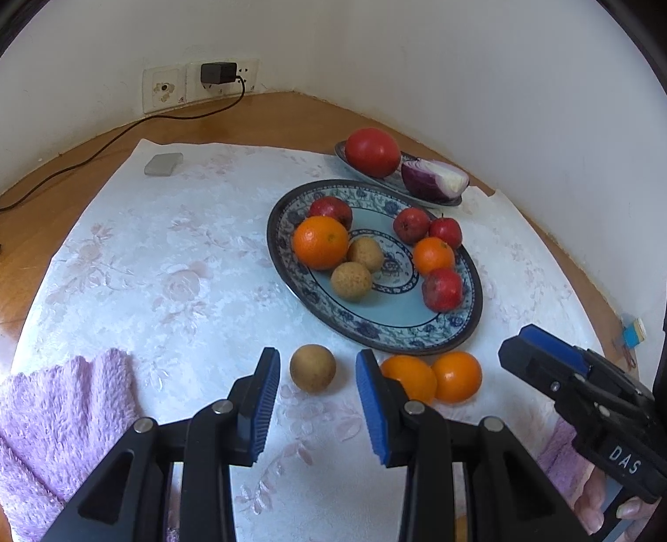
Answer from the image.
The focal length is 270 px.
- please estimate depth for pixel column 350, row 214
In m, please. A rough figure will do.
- 0.19 m.
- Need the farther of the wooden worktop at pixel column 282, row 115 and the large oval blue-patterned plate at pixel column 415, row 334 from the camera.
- The wooden worktop is further.
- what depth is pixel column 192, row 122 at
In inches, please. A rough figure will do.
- Somewhere near 13 in.
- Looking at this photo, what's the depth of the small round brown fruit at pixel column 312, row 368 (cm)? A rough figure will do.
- The small round brown fruit at pixel column 312, row 368 sits about 12 cm away.
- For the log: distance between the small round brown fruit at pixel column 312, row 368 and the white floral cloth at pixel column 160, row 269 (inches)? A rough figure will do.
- About 5 in, straight-line.
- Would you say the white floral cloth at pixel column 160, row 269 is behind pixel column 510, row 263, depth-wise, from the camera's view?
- no
